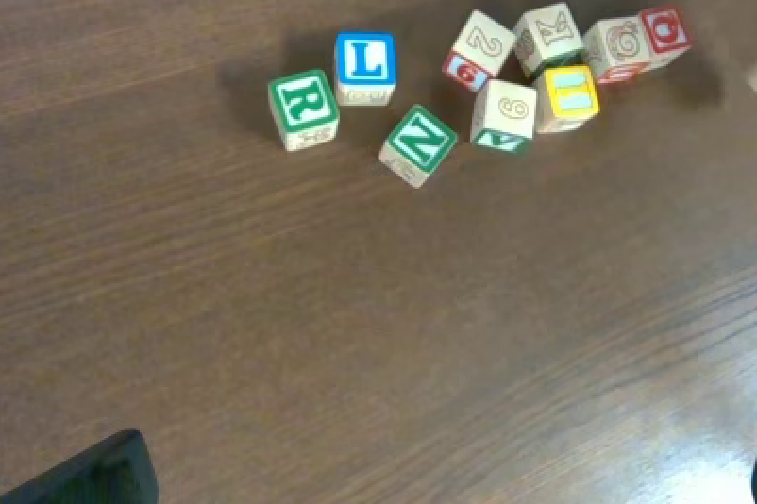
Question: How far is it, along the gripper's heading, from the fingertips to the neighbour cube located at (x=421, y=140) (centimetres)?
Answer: 25.4 centimetres.

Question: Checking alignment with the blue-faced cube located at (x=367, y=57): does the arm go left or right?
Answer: Left.

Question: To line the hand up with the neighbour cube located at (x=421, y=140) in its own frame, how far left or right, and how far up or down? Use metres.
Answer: 0.020 metres left, 0.024 metres down.

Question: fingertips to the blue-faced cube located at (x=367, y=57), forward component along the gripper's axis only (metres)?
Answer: 0.273 metres.

